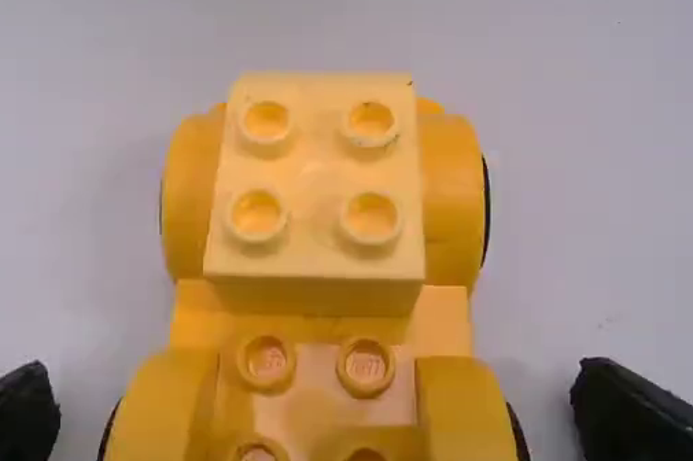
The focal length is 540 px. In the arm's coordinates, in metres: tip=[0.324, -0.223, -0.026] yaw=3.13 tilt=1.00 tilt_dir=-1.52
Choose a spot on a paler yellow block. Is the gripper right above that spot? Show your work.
Paler yellow block: at (316, 177)
Where the gripper would land: (316, 390)
Offset right in the image: about 0.003 m
Offset up in the image: about 0.025 m
Image right, in the arm's axes = (cos(yaw), sin(yaw)) = (cos(3.13), sin(3.13)) = (-1.000, 0.012)
Image up, in the arm's axes = (-sin(yaw), cos(yaw)) = (-0.012, -1.000)
Move = offset right * image right + offset up * image up = 0.003 * (-1.000, 0.012) + 0.025 * (-0.012, -1.000) = (-0.003, -0.025) m
Target = tip + move = (0.324, -0.223) + (-0.003, -0.025) = (0.321, -0.248) m
Distance to move = sqrt((-0.003)^2 + (-0.025)^2) = 0.025 m
Lined up (within 0.02 m)? 0.025 >= 0.02, so no
